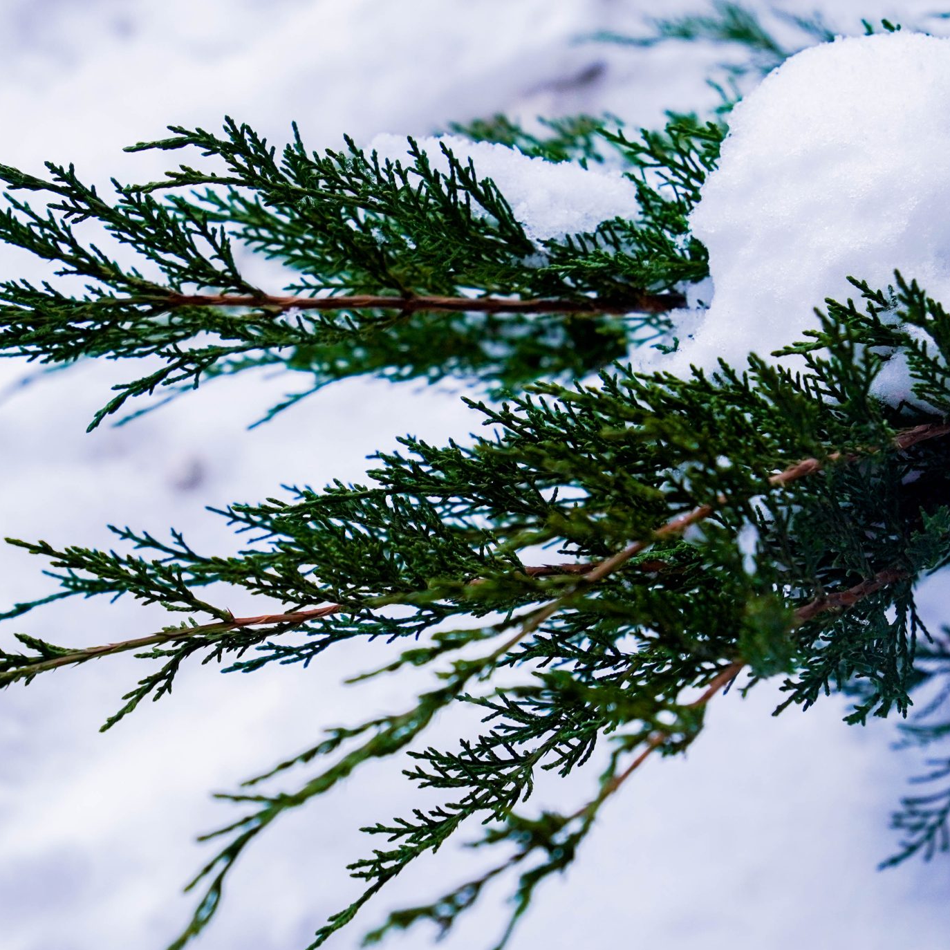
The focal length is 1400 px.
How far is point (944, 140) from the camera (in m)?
0.267
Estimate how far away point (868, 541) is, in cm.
26.9
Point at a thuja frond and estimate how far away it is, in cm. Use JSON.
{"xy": [203, 298], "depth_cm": 27.5}
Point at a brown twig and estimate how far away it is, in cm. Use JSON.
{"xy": [433, 301], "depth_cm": 28.5}
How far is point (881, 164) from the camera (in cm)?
26.6
